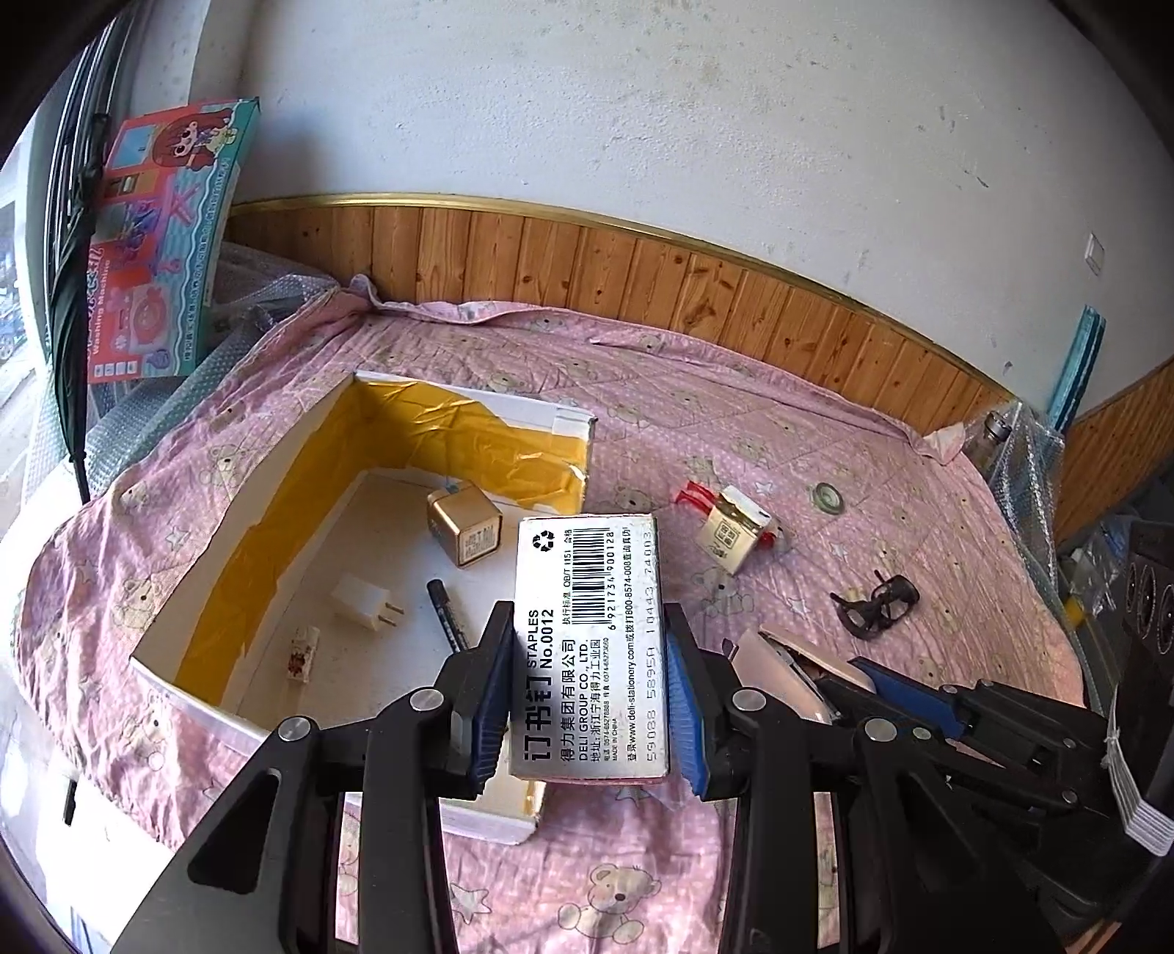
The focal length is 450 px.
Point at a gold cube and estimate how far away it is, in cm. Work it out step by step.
Location: (467, 525)
Edges: (451, 491), (484, 557)
Apparent span = √((484 - 451)² + (557 - 491)²) = 74 px
True span ≈ 6.2 cm
Depth = focal length · true span / apparent span = 450 · 6.2 / 74 = 37.7 cm
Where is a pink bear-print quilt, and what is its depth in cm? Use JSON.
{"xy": [771, 456], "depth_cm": 61.6}
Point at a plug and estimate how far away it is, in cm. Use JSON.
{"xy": [365, 604], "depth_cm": 30.3}
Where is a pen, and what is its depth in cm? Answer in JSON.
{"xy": [448, 615], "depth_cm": 32.6}
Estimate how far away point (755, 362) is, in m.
0.753
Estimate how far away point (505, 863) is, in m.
0.206
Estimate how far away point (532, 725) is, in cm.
9.6
